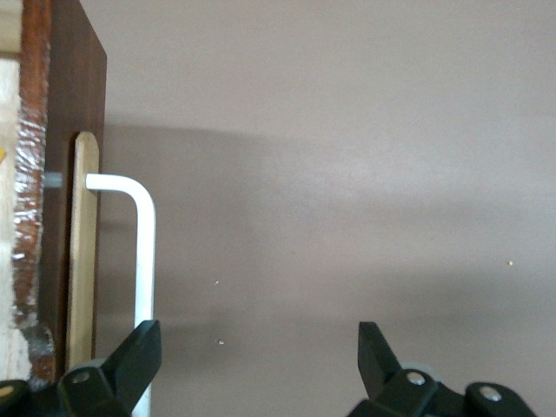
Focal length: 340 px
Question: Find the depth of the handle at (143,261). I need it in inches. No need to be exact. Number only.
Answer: 6

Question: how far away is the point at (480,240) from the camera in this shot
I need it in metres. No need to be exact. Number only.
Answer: 0.36

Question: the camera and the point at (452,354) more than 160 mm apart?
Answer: yes

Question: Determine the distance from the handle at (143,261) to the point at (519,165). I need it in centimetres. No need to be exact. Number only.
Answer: 40

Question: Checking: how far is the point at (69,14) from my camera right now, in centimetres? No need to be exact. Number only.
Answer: 14

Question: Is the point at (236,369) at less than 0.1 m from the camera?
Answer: no

